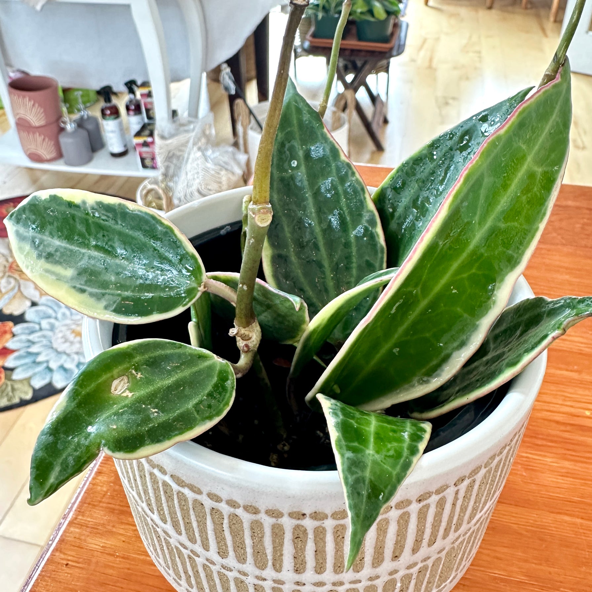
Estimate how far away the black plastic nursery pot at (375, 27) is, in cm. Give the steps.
Endpoints: (356, 27), (392, 27)
Real span ≈ 10.2 cm
Apparent span = 392 - 356 = 36 px
Focal length ≈ 650 px
Distance from the camera = focal length · real span / apparent span = 650 · 10.2 / 36 = 184.2 cm
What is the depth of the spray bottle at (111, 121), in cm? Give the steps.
Endpoints: (104, 86), (119, 156)
Real span ≈ 19.0 cm
Apparent span = √((119 - 104)² + (156 - 86)²) = 72 px
Distance from the camera = focal length · real span / apparent span = 650 · 19.0 / 72 = 171.5 cm
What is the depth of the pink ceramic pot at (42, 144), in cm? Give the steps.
Endpoints: (16, 130), (59, 130)
Real span ≈ 11.4 cm
Apparent span = 59 - 16 = 43 px
Distance from the camera = focal length · real span / apparent span = 650 · 11.4 / 43 = 172.3 cm
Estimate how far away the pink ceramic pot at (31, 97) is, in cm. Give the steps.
Endpoints: (10, 100), (59, 100)
Real span ≈ 12.8 cm
Apparent span = 59 - 10 = 49 px
Distance from the camera = focal length · real span / apparent span = 650 · 12.8 / 49 = 169.8 cm
